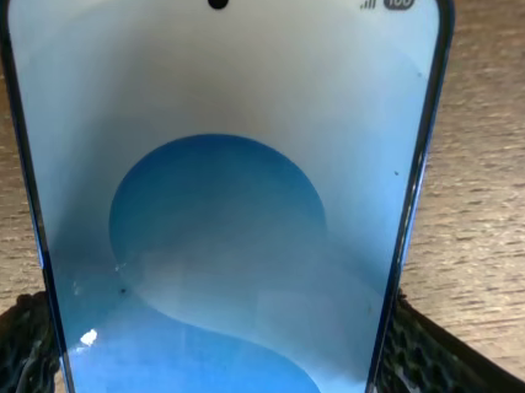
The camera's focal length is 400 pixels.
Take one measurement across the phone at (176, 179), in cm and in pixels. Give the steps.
Real size ≈ 7.6 cm
Endpoints: (25, 179), (421, 179)
Size in the image = 421 - 25 = 396 px
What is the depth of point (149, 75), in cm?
6.9
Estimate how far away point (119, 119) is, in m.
0.072
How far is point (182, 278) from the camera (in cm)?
8.3
